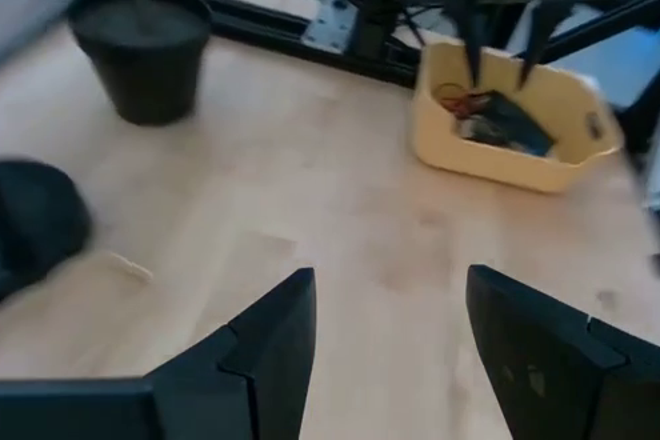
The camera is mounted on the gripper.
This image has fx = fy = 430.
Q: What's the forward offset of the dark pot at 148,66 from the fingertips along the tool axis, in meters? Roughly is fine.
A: 0.28 m
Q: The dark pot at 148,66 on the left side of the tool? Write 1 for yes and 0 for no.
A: 1
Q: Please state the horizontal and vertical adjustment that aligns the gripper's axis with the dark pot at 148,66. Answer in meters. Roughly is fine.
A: left: 0.18 m / up: 0.04 m
